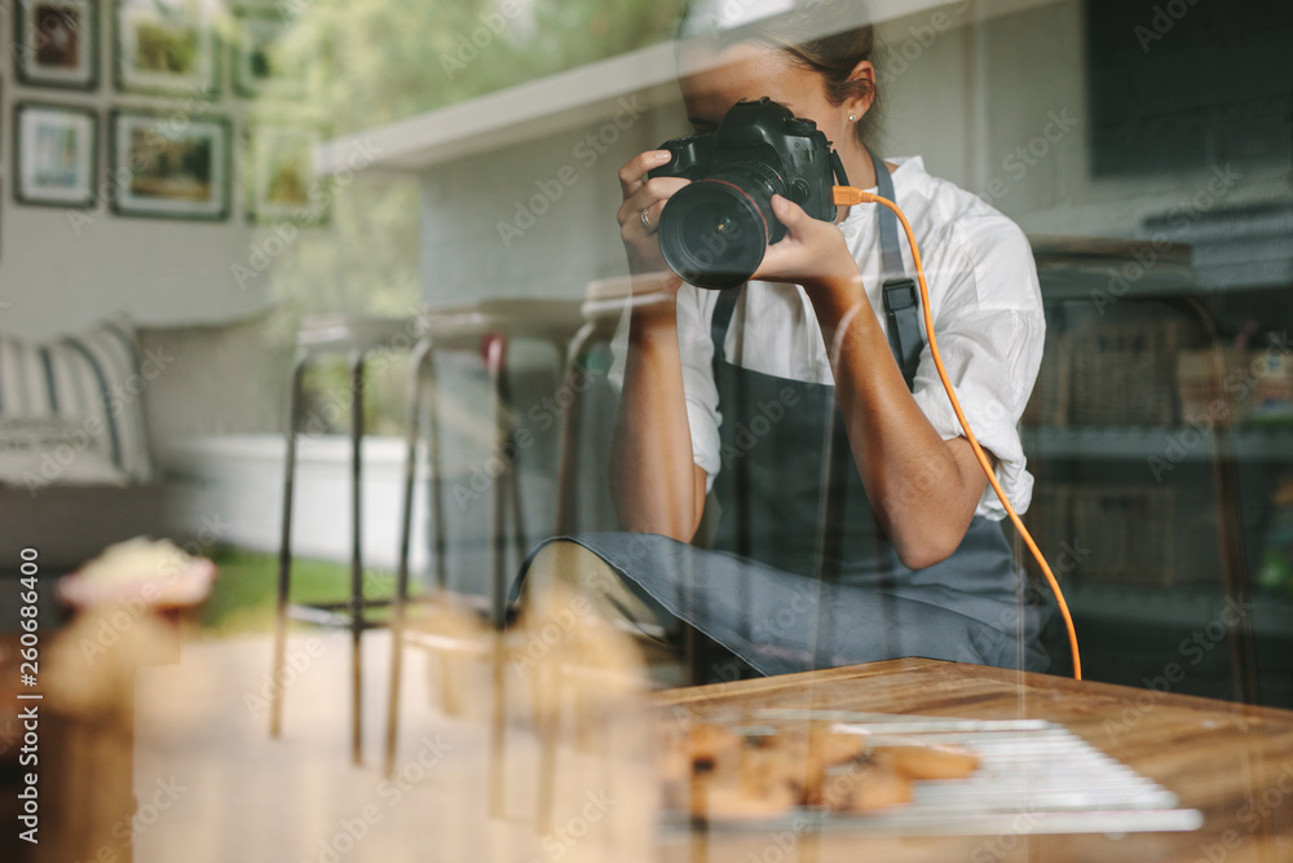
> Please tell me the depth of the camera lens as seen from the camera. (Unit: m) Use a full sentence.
The camera is separated from the camera lens by 1.169 m.
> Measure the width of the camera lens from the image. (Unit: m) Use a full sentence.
The camera lens measures 0.089 m across.
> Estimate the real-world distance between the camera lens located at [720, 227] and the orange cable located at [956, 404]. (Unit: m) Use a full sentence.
The real-world distance between the camera lens located at [720, 227] and the orange cable located at [956, 404] is approximately 0.258 m.
